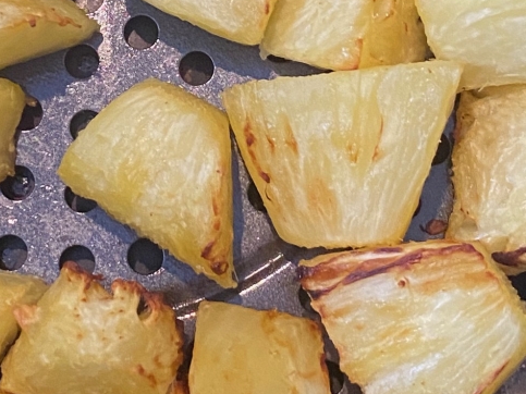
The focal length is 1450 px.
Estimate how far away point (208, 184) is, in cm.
24.8
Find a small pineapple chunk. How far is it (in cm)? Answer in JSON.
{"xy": [343, 148], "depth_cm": 24.4}
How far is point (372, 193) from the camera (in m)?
0.243
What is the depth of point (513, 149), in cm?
24.6
